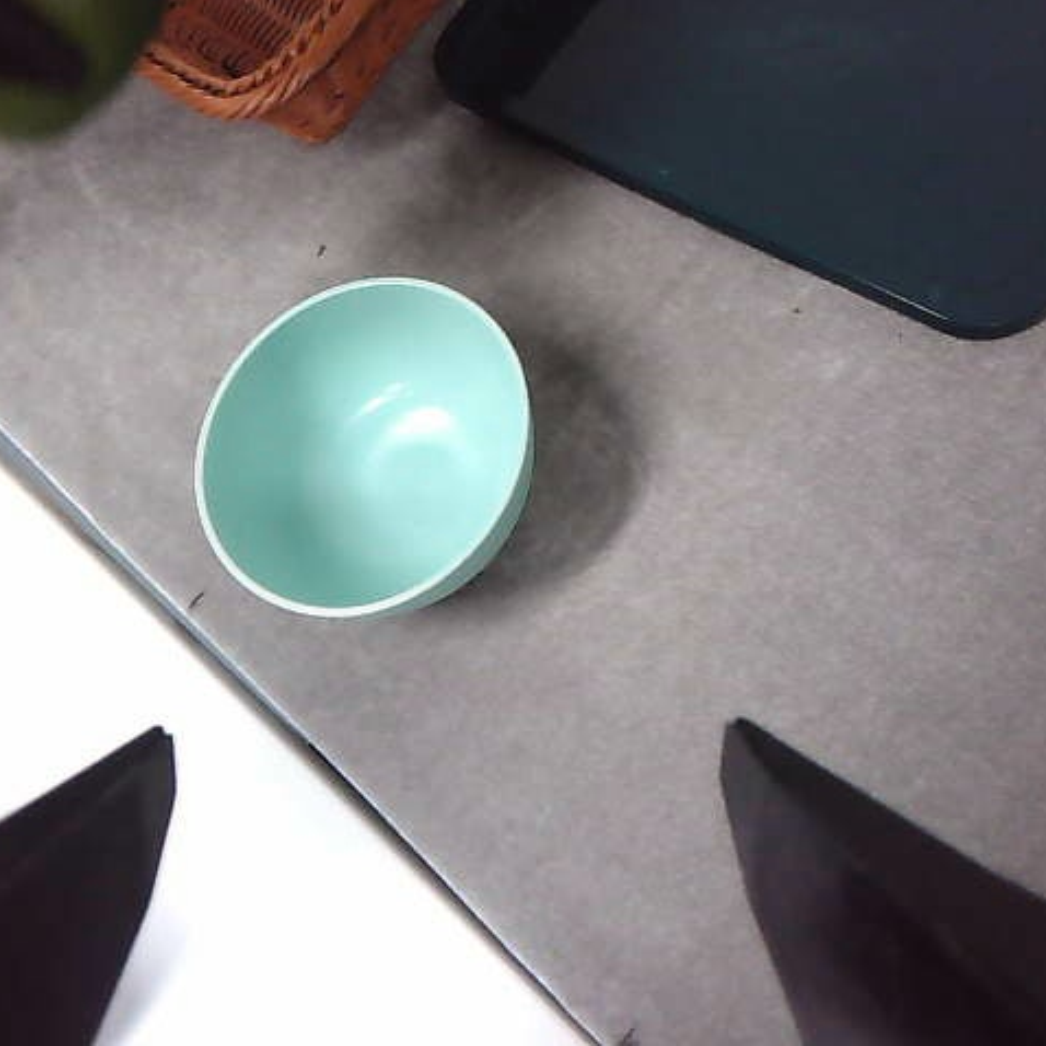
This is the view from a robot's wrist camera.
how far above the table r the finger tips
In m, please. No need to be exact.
0.21
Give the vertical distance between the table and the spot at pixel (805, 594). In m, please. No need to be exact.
0.00
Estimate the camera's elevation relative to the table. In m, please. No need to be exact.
0.33
